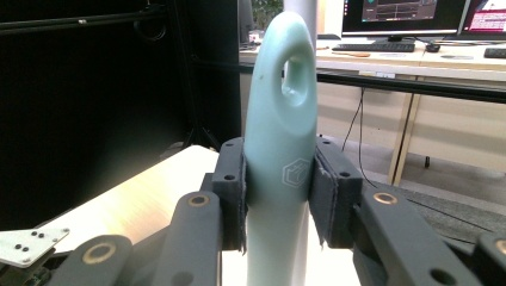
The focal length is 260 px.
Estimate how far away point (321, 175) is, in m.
0.08
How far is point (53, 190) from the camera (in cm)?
132.1
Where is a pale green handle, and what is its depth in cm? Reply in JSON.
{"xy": [279, 136], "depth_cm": 8.3}
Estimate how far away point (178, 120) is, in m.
1.84
